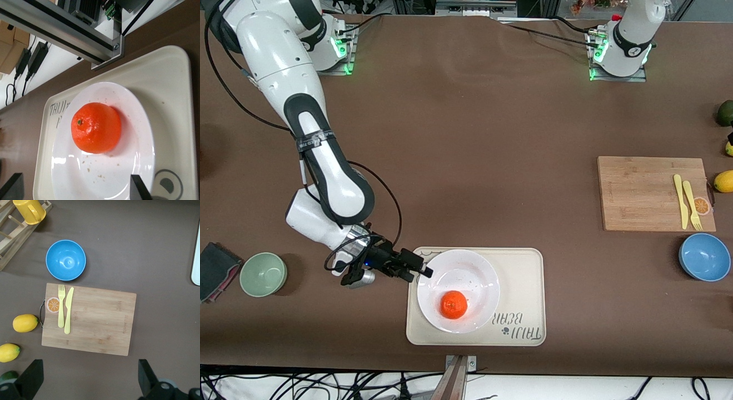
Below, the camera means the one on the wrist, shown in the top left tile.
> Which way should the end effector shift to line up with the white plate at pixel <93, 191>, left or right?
right
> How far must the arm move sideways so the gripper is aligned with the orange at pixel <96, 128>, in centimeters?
right 2 cm
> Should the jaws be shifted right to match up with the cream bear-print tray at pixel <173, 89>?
yes
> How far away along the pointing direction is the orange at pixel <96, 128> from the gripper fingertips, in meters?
0.08 m
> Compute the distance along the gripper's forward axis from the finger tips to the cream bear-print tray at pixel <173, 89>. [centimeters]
7 cm
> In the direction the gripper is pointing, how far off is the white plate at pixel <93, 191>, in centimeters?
12 cm
